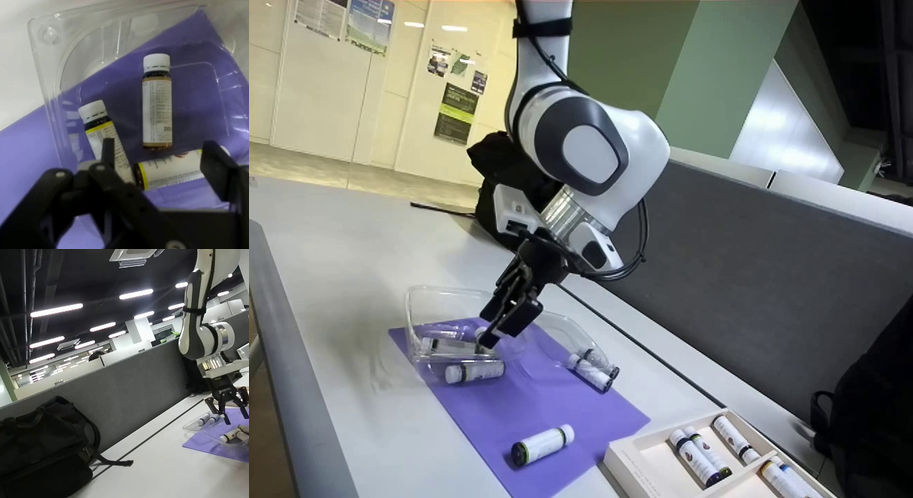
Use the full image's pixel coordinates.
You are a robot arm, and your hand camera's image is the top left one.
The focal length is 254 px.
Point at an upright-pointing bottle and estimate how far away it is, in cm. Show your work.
Position in the image: (157, 111)
Edges: (156, 53), (157, 148)
Size in pixels = sqrt((157 - 156)^2 + (148 - 53)^2) = 95 px
Real size: about 7.9 cm
Depth = focal length * real size / size in pixels = 254 * 7.9 / 95 = 21.1 cm
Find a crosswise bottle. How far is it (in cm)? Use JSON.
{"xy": [172, 169], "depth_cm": 20.3}
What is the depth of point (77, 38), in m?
0.223
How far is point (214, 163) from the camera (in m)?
0.148
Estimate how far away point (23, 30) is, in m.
0.219
